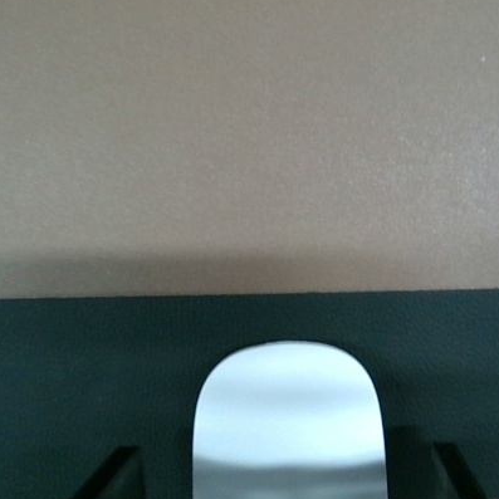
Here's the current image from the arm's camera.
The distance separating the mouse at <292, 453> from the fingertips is 1.8 centimeters.
